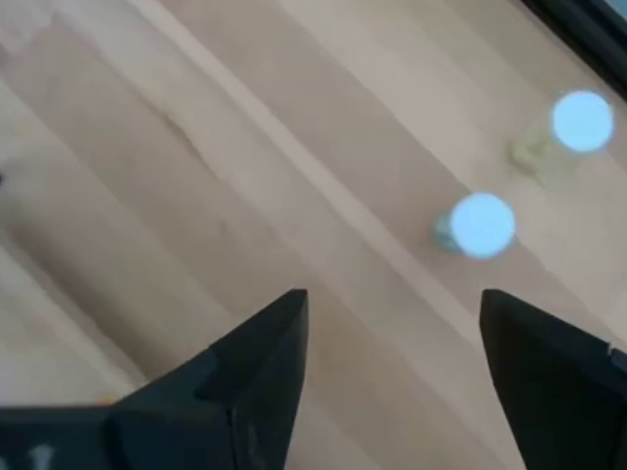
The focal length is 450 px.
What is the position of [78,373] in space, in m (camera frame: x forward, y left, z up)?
(0.218, 0.106, -0.063)

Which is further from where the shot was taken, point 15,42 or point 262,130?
point 15,42

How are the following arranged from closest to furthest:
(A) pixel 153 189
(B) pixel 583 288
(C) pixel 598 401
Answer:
1. (C) pixel 598 401
2. (B) pixel 583 288
3. (A) pixel 153 189

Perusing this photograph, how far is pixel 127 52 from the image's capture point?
0.879 ft

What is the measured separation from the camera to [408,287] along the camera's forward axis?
240 millimetres

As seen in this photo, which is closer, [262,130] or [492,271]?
[492,271]

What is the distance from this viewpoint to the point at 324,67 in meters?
0.252

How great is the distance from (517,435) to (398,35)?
0.221 m

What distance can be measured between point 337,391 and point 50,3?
0.274 metres

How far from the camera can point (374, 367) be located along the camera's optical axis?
0.790 ft

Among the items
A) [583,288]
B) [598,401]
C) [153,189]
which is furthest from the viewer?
[153,189]

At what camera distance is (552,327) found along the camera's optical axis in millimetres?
78

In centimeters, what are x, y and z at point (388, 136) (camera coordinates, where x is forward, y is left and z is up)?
(24.6, -4.2, 5.4)

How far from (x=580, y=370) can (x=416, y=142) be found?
194mm

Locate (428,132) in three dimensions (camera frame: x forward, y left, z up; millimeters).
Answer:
(243, -64, 56)

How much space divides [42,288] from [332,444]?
0.162 metres

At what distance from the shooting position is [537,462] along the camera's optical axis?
79 millimetres

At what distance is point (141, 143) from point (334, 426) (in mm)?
189

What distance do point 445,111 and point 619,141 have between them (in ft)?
0.313

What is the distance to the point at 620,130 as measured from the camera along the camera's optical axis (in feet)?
0.746

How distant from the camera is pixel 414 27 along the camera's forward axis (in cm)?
24.6

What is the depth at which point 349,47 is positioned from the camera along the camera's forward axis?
25.0 cm

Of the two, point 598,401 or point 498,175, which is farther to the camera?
point 498,175
